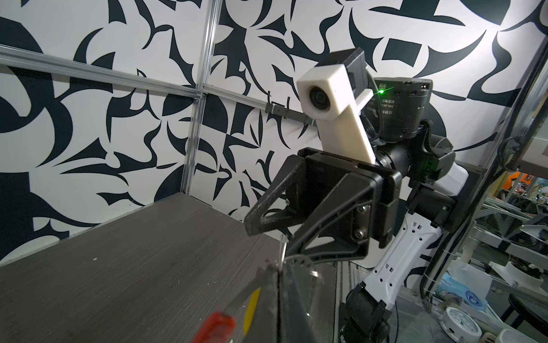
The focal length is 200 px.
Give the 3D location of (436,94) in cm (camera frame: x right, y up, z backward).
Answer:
(49.5, 21.9, -58.3)

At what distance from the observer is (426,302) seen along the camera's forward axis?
663 mm

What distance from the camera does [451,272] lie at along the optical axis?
730mm

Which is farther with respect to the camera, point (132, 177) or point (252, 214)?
point (132, 177)

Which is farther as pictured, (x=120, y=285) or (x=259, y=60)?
(x=259, y=60)

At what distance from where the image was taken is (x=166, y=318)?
434 millimetres

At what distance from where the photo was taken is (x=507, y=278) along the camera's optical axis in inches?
35.25

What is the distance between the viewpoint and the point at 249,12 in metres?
0.717

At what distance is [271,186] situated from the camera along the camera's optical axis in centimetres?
17.1

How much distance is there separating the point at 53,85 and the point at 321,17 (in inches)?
29.31

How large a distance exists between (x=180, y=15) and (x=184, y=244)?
69.6 cm

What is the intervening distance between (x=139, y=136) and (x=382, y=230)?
29.78 inches

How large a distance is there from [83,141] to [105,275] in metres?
0.325

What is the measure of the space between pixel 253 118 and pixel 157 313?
2.033 ft

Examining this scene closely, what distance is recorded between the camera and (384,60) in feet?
2.000

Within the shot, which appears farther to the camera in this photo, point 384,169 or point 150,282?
point 150,282

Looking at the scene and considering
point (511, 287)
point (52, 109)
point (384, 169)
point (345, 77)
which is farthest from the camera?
point (511, 287)

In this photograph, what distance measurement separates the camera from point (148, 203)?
0.796 metres

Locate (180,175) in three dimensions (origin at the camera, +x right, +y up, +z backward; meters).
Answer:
(-0.424, -0.016, -0.913)

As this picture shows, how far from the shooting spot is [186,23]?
26.54 inches

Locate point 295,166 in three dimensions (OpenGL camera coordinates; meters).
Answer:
(0.020, 0.005, -0.182)

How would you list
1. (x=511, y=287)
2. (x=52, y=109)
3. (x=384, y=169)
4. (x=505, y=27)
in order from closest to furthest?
(x=384, y=169) → (x=52, y=109) → (x=505, y=27) → (x=511, y=287)
